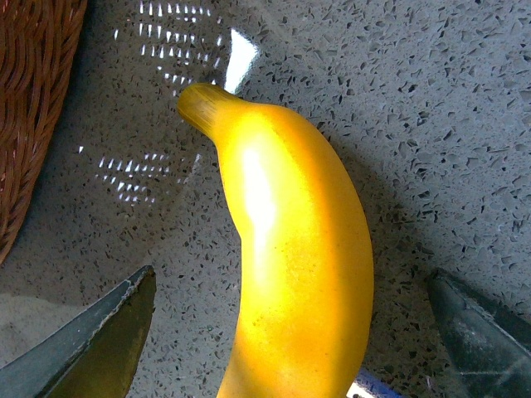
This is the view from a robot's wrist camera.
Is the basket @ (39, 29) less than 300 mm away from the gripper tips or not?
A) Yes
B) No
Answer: A) Yes
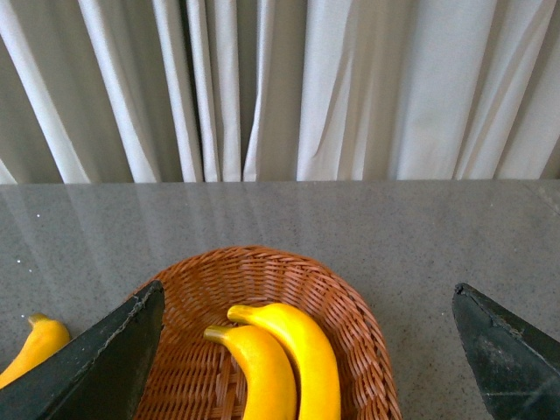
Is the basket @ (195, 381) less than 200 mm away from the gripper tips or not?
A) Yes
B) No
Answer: B) No
